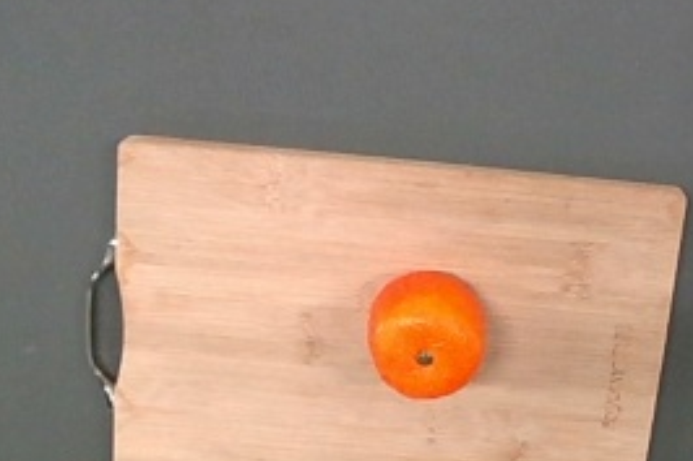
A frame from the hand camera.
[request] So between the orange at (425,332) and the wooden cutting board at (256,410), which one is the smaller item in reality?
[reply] orange
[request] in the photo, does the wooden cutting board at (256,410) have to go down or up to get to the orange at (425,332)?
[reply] up
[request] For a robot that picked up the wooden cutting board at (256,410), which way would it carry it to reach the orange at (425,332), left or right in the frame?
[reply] right
